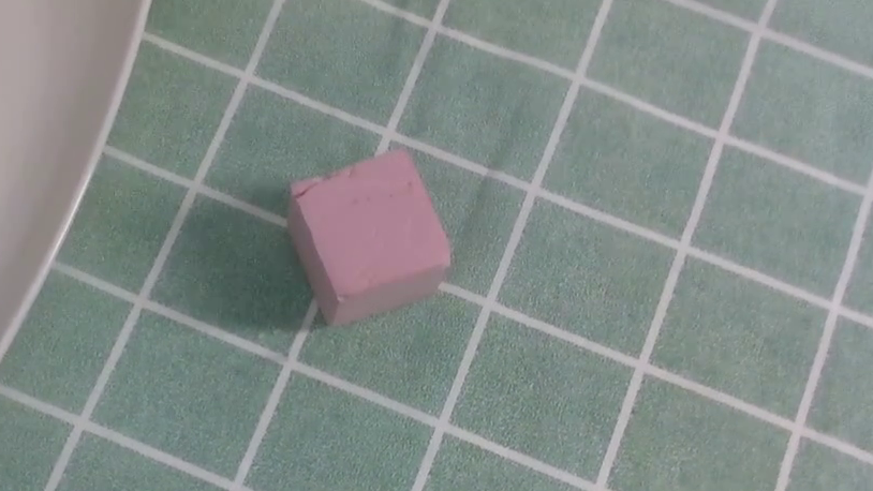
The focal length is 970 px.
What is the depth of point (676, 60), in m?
0.323
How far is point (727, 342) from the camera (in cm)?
30.1
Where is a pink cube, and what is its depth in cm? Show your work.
Pixel: (365, 225)
Edges: (346, 169), (393, 308)
Size in pixels = sqrt((393 - 346)^2 + (308 - 169)^2) = 147 px
Actual size ≈ 4.3 cm
Distance = focal length * actual size / size in pixels = 970 * 4.3 / 147 = 28.4 cm
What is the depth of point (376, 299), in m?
0.278
